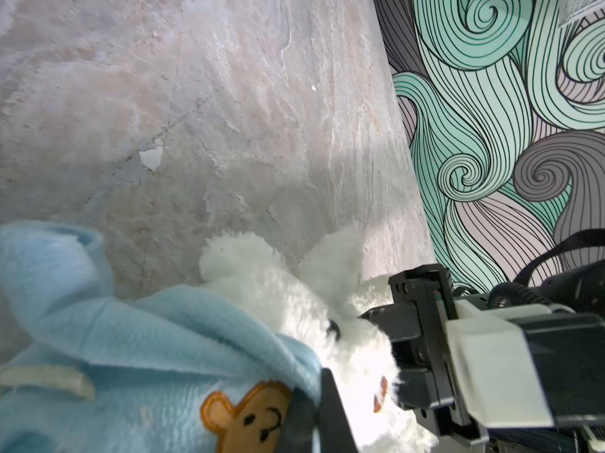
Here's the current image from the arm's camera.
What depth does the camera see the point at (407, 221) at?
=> 54.0 cm
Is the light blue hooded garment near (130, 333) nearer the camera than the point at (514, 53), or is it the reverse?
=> the light blue hooded garment near (130, 333)
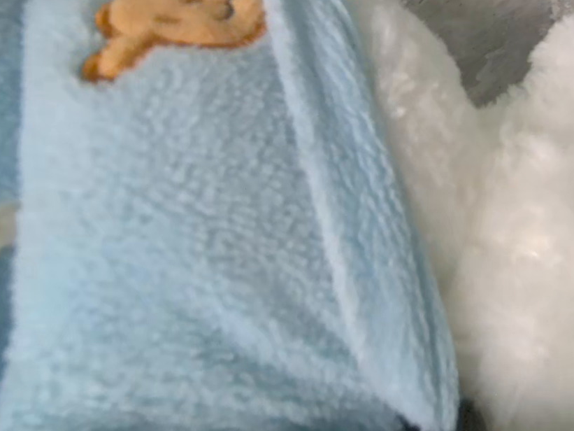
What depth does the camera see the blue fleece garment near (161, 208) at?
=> 8.4 cm
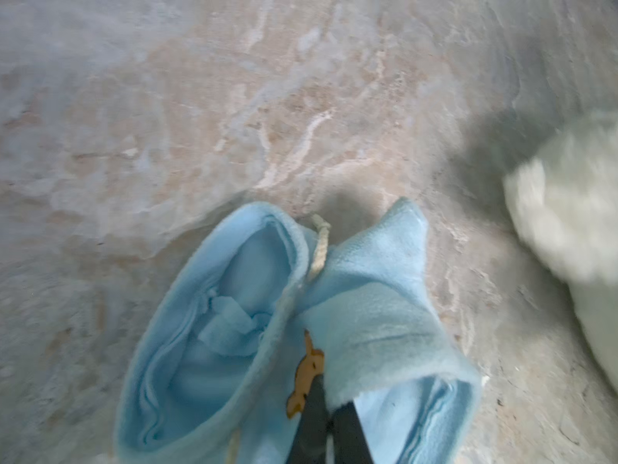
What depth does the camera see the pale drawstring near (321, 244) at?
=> 14.3 cm
